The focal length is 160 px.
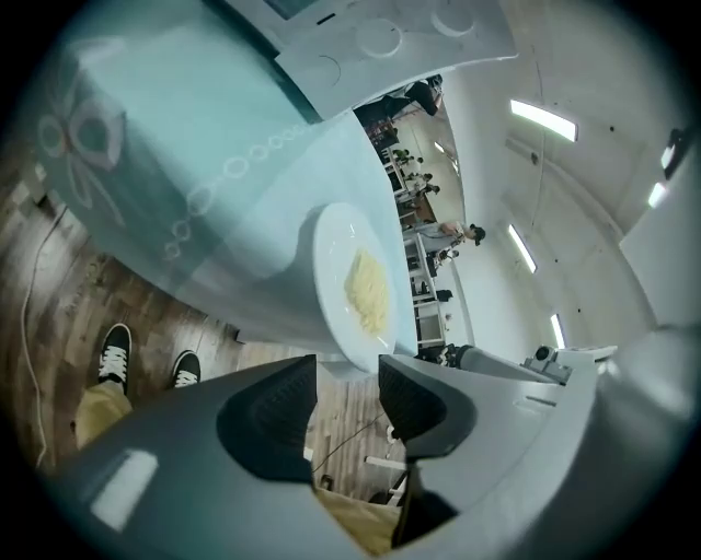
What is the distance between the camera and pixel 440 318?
3644 millimetres

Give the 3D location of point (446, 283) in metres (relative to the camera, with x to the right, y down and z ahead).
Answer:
(2.945, 0.236, 4.644)

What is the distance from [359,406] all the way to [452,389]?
1.803 metres

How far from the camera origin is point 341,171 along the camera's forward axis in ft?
0.637

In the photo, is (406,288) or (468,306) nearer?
(406,288)

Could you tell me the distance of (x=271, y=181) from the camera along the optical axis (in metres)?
0.091

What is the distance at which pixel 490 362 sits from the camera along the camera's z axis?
0.107 metres

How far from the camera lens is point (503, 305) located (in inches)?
136.59

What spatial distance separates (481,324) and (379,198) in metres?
4.929

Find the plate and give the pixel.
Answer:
[360,290]

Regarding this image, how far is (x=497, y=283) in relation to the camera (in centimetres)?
376.6

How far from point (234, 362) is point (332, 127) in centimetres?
86.3

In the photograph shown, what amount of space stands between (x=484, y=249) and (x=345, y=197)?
5956 mm

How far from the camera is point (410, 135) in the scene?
3410mm

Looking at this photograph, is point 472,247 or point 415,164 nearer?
point 415,164

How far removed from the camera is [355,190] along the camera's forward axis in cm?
22.4

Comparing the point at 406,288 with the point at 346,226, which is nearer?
the point at 346,226

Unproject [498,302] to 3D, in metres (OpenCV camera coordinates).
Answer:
(4.040, 0.717, 3.570)
